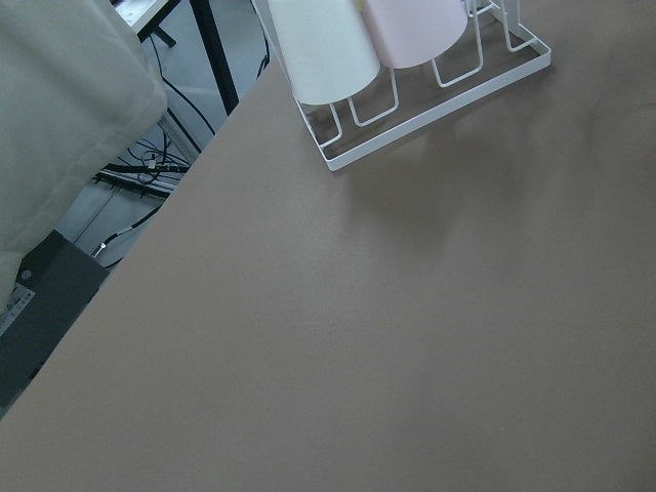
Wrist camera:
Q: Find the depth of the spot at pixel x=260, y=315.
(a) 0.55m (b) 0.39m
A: b
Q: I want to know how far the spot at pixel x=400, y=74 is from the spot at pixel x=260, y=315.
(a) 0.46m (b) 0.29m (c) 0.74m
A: b
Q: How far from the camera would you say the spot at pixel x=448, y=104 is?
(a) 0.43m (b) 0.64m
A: a
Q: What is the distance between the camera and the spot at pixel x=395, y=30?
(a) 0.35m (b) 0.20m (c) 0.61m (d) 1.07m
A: a
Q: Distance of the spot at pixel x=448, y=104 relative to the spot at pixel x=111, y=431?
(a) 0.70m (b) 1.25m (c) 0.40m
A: c
